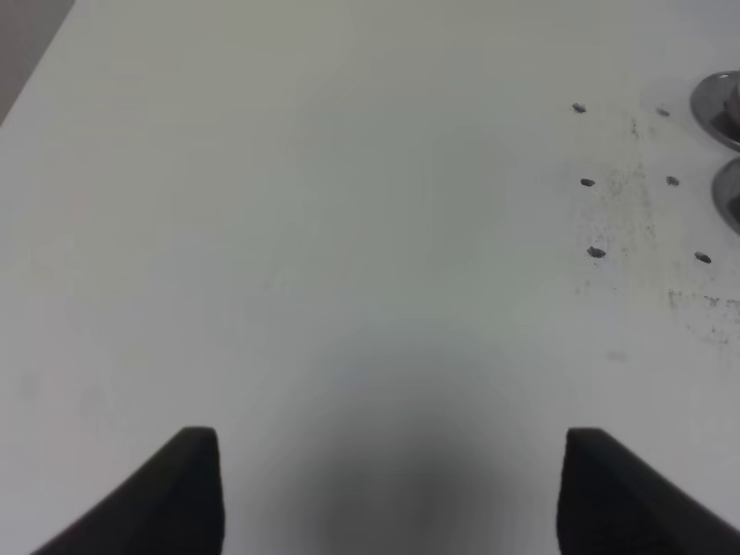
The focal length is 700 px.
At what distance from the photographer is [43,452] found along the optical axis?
0.355 meters

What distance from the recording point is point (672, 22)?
61.5 centimetres

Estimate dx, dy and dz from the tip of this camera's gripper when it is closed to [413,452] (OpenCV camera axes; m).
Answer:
(0.016, 0.059, 0.244)

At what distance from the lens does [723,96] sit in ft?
1.761

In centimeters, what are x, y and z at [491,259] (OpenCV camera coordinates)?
(7.4, -1.4, 44.7)

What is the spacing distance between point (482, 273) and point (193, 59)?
286 mm

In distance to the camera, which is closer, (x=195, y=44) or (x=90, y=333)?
(x=90, y=333)

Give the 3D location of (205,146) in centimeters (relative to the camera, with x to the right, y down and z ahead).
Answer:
(-11.9, -9.4, 49.0)

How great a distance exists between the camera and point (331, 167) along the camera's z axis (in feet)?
1.595

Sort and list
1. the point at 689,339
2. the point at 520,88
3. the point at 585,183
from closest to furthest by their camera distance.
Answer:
the point at 689,339, the point at 585,183, the point at 520,88

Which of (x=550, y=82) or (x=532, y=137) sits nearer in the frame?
(x=532, y=137)

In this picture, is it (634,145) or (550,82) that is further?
(550,82)

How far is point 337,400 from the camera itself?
383 millimetres

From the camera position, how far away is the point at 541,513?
11.4 centimetres

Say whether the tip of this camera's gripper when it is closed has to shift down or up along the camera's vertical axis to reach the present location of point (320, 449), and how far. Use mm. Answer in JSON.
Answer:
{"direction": "down", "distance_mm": 57}

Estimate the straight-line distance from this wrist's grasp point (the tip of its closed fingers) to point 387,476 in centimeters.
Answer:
24.6

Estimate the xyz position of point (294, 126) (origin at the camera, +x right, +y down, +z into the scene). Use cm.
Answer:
(-5.9, -11.2, 50.7)

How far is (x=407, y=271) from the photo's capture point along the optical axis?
1.437ft

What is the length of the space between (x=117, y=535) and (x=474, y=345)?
1.104 ft

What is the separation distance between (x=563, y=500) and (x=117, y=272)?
37.0 centimetres

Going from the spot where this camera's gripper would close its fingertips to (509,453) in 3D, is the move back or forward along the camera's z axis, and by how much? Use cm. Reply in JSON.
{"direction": "forward", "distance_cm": 24.8}

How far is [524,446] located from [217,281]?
0.201 meters

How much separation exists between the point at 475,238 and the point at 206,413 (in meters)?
0.201

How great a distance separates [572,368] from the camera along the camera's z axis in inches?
15.93

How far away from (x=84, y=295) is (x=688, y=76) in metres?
0.481

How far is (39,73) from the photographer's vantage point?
527mm

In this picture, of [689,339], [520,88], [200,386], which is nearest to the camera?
[200,386]
